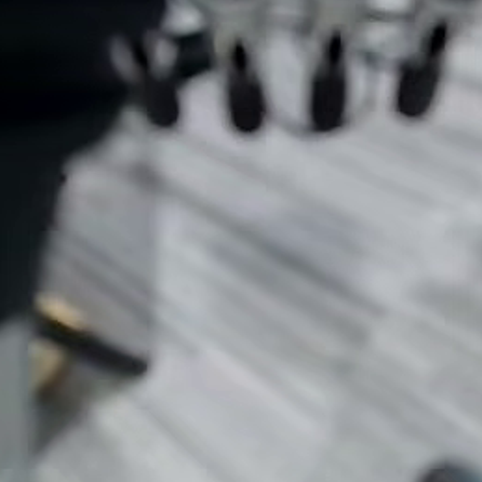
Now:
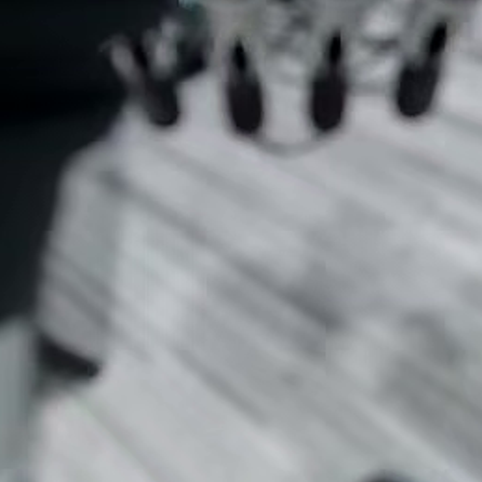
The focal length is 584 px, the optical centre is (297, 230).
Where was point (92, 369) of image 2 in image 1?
[141, 366]
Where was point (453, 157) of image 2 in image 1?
out of view
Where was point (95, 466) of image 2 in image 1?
[152, 462]
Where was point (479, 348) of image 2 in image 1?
out of view
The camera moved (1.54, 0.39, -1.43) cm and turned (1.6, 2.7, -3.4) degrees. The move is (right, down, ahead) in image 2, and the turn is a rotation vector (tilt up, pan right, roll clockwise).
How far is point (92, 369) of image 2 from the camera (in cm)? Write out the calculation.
In image 1: (141, 366)
Lens distortion: small
With the camera's turn undone = (141, 366) rotated by (-1.6, -2.7, 3.4) degrees = (101, 375)
Disparity in x = 101 − 92 = 9 px, too small to triangulate
Depth ≈ 66.9 cm
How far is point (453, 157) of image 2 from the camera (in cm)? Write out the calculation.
In image 1: out of view, so can't triangulate
Depth ≈ 72.9 cm
